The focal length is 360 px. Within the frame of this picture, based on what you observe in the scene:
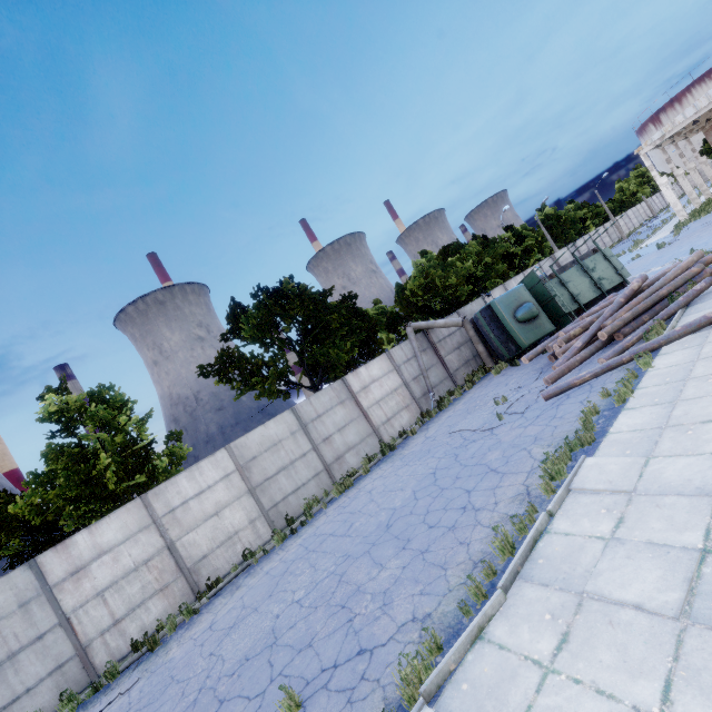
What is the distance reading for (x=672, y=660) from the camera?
10.8 ft

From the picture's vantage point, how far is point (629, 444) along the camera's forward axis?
263 inches

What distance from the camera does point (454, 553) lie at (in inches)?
255

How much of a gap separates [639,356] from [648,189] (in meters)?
90.6

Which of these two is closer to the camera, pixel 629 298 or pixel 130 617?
pixel 130 617

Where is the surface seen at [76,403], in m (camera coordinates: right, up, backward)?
(-10.25, -1.73, -13.04)

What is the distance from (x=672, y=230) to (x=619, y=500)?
1551 inches

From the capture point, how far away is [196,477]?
12289 millimetres

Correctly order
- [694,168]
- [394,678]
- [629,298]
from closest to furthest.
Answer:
[394,678] → [629,298] → [694,168]

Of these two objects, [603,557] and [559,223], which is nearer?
[603,557]

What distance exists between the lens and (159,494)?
11656mm

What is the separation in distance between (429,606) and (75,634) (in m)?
10.5

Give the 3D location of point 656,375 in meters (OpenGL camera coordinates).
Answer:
(7.27, -0.47, -8.60)

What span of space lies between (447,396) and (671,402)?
34.9 ft

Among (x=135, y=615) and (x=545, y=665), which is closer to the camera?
(x=545, y=665)

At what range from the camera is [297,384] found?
19.2 m

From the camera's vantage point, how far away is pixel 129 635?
10297 mm

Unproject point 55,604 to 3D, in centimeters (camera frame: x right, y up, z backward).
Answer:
(-824, -681, -975)

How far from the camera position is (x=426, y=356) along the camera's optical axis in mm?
19016

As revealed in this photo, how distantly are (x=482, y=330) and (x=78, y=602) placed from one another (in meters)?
18.8

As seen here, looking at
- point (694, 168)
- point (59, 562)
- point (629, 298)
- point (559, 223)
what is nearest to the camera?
point (59, 562)

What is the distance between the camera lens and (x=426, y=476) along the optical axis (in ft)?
34.4

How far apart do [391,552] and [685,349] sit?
889 cm
